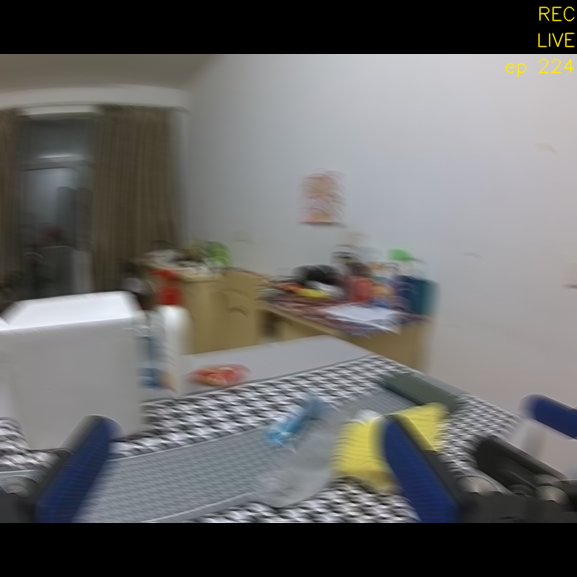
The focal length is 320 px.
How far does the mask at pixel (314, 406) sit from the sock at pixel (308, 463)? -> ~0.4 ft
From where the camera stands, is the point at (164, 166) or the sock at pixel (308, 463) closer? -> The sock at pixel (308, 463)
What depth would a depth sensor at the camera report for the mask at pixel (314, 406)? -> ~1.4 ft
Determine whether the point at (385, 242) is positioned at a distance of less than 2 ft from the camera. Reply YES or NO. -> NO
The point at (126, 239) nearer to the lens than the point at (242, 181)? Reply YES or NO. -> NO
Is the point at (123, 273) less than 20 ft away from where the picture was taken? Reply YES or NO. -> YES
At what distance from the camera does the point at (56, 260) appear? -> ~10.1 ft
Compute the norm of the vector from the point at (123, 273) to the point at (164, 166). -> ~4.8 ft
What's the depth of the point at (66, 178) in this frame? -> ~9.8 ft
